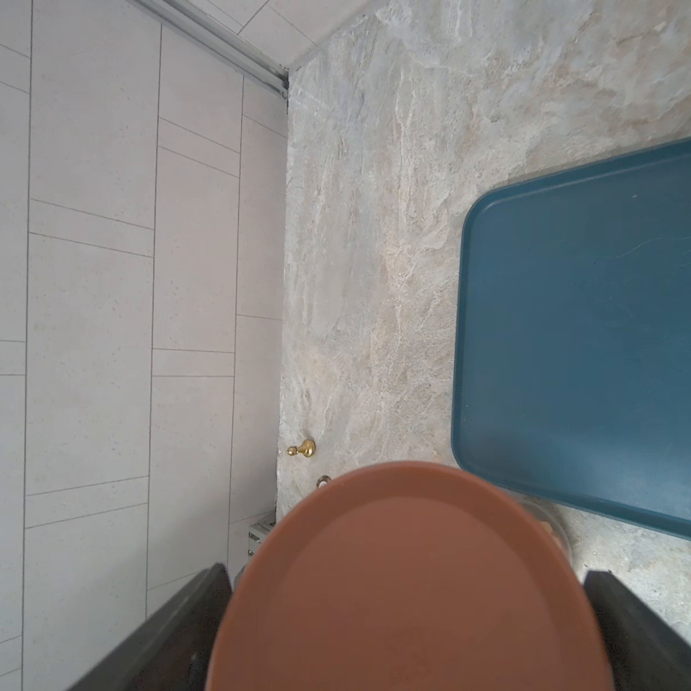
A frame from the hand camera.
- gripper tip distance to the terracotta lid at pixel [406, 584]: 0.018 m
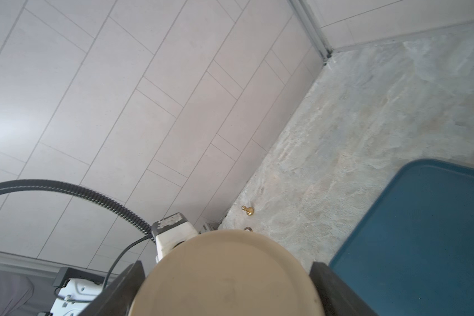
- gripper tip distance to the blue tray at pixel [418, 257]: 0.354 m
